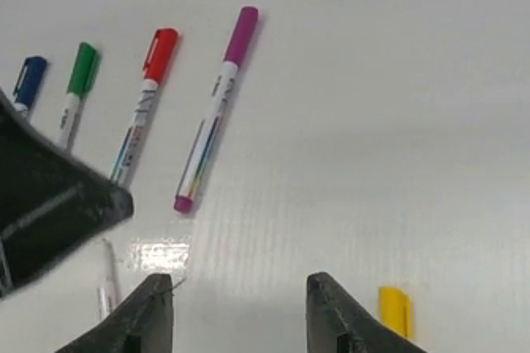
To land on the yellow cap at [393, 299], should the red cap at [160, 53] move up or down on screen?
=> Down.
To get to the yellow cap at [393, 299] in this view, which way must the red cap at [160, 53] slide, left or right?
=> Right.
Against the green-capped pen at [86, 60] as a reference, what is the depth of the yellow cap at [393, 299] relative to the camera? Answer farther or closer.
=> Closer.
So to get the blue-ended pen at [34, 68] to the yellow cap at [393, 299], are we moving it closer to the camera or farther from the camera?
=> Closer.
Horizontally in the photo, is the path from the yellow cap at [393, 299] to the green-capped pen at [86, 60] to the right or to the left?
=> Left.
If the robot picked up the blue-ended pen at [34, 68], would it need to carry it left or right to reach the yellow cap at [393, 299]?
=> Right.
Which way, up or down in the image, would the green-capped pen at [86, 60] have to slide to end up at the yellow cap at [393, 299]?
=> Down.
